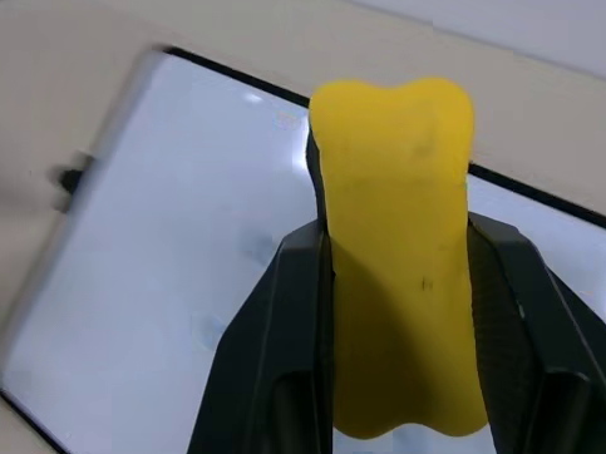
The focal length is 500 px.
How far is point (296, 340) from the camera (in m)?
0.065
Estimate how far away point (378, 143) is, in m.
0.093
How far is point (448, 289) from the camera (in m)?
0.089
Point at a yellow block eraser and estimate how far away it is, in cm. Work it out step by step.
Location: (398, 266)
Edges: (390, 87), (405, 423)
Size in pixels = sqrt((405 - 390)**2 + (423 - 87)**2) = 336 px
Actual size ~ 6.4 cm
Depth = focal length * actual size / size in pixels = 500 * 6.4 / 336 = 9.5 cm
